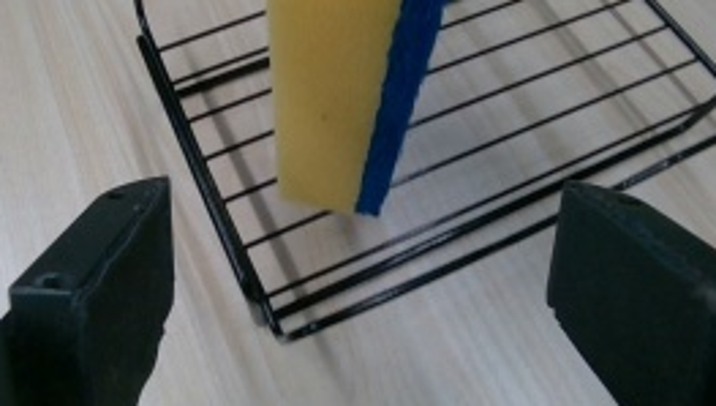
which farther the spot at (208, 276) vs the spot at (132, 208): The spot at (208, 276)
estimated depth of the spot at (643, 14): 0.295 m
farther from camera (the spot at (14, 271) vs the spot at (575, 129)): The spot at (575, 129)
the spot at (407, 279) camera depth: 0.227 m
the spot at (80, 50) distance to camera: 0.257 m
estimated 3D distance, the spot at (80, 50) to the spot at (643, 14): 0.268 m
